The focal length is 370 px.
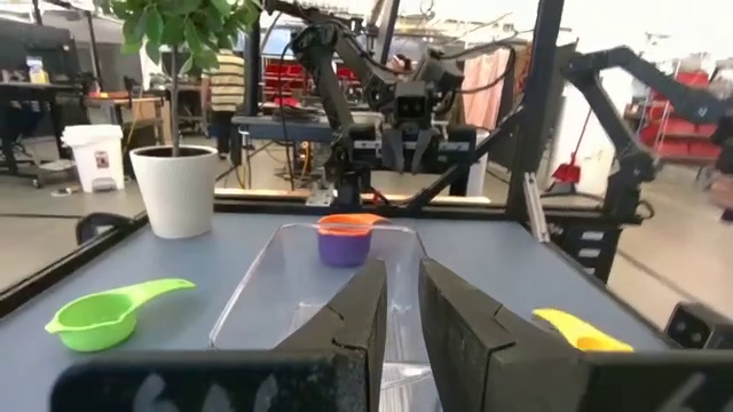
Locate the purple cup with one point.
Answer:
(345, 248)

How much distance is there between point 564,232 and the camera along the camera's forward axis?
80.0cm

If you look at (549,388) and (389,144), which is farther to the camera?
(389,144)

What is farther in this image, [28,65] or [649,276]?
[28,65]

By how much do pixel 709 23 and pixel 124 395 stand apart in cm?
500.6

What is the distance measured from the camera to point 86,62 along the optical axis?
12.838ft

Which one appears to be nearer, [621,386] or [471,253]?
[621,386]

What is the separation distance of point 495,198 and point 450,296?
0.850 meters

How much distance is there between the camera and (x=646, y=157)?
29.63 inches

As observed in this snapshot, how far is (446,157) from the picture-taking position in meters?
0.567

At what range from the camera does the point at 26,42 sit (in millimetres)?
3433

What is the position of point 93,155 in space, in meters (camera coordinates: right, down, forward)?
(-2.695, -0.534, 3.581)

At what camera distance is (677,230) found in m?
3.417

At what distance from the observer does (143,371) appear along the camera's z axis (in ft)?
0.116

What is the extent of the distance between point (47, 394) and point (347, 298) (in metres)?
0.368

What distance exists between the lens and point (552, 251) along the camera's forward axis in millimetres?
648

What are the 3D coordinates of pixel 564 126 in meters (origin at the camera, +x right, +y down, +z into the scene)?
(2.373, -1.021, 4.512)

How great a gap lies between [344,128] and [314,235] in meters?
0.335
